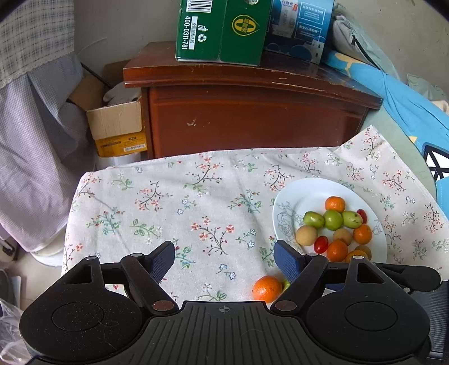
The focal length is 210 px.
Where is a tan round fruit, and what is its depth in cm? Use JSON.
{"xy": [306, 233], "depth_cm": 24.5}
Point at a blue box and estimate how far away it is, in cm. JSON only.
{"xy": [298, 27], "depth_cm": 37.7}
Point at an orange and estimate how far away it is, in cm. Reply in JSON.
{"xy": [362, 235], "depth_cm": 25.6}
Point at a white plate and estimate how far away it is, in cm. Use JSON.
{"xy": [303, 195], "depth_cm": 31.7}
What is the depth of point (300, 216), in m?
0.294
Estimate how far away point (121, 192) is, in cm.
28.9
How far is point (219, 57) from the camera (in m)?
0.232
